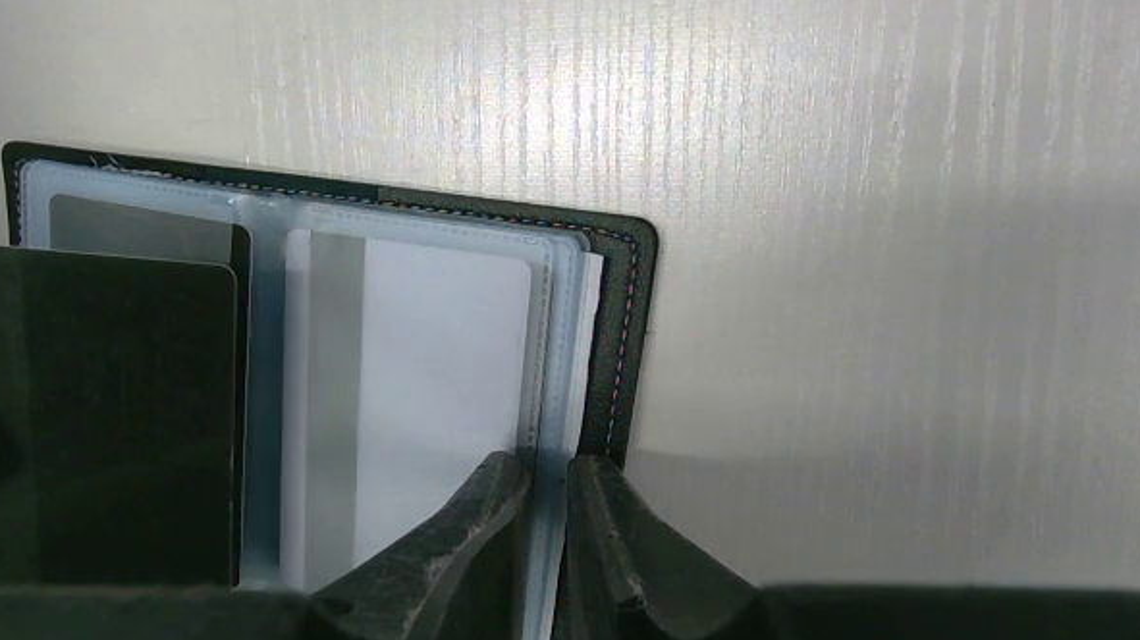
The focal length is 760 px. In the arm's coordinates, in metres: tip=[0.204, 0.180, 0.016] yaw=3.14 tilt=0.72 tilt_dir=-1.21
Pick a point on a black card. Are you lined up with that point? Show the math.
Black card: pixel (91, 363)
Going straight down, the gripper lands at: (552, 467)
Gap right in the image ~ -0.071 m
Gap up in the image ~ 0.025 m
Image right, in the arm's axes = (cos(yaw), sin(yaw)) = (cos(3.14), sin(3.14)) = (-1.000, 0.002)
Image up, in the arm's axes = (-sin(yaw), cos(yaw)) = (-0.002, -1.000)
Move = gap right * image right + gap up * image up = -0.071 * (-1.000, 0.002) + 0.025 * (-0.002, -1.000) = (0.071, -0.025) m
New position = tip + move = (0.204, 0.180) + (0.071, -0.025) = (0.275, 0.155) m
Length of the move = sqrt(0.071**2 + (-0.025)**2) = 0.075 m
Lined up (within 0.02 m)? 0.075 >= 0.02, so no
